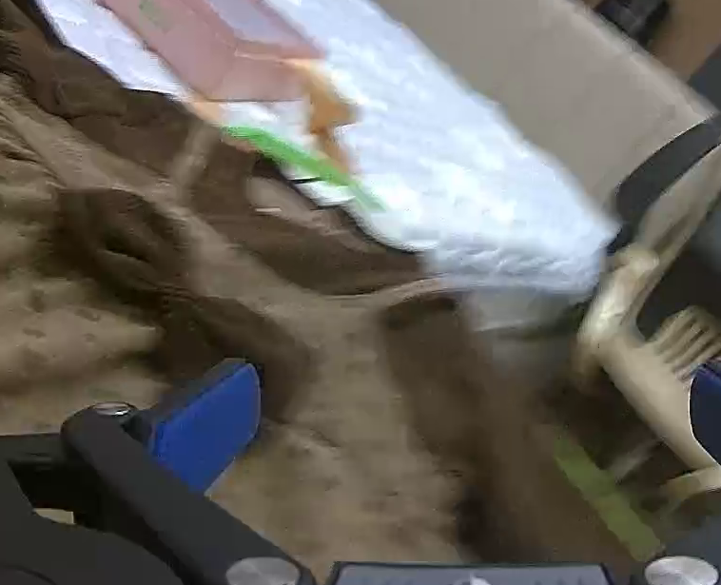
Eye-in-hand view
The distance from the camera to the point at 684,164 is 1080 mm.
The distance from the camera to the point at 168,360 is 285 mm.
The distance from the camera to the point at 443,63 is 1701 mm.
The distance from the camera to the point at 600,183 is 1466 mm.
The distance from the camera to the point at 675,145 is 1088 mm.
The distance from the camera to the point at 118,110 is 425 mm.
